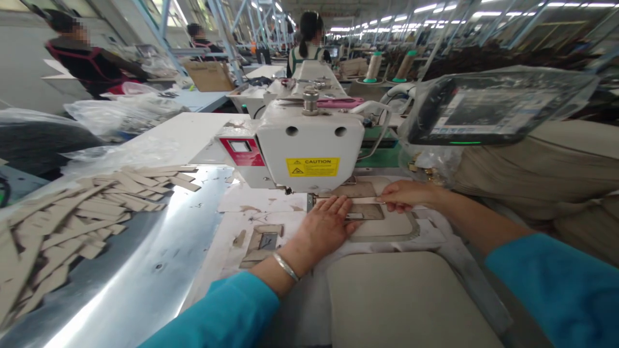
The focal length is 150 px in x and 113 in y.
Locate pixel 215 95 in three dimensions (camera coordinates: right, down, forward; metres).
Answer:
(-0.857, -0.949, 1.364)

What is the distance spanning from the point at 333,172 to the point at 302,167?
4.1cm

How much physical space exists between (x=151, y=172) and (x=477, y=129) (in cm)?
77.8

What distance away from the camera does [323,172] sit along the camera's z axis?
19.9 cm

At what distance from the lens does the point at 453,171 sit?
15.19 inches

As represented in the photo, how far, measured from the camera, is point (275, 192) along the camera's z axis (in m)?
0.382

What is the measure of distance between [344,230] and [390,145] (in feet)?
1.330

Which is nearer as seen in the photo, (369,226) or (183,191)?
(369,226)

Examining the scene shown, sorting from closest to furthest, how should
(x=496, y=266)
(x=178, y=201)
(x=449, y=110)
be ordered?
(x=496, y=266) → (x=449, y=110) → (x=178, y=201)

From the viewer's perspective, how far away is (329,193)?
36.6cm

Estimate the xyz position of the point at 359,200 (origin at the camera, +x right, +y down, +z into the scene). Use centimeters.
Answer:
(10.9, 7.6, 35.7)

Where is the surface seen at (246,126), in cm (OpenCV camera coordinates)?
(-7.5, -7.5, 17.6)

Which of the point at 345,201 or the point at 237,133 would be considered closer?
the point at 237,133

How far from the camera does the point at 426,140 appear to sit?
0.944 feet

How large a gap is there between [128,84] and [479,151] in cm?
255.5

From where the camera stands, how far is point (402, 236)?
0.975 feet

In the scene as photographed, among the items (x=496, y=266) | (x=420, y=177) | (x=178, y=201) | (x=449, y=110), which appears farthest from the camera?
(x=420, y=177)

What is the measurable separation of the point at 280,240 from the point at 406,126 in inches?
14.73

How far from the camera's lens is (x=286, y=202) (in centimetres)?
35.9

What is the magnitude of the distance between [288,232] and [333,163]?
21.7cm

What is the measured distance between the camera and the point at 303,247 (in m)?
0.228

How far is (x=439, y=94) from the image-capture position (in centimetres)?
22.7

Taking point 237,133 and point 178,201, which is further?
point 178,201
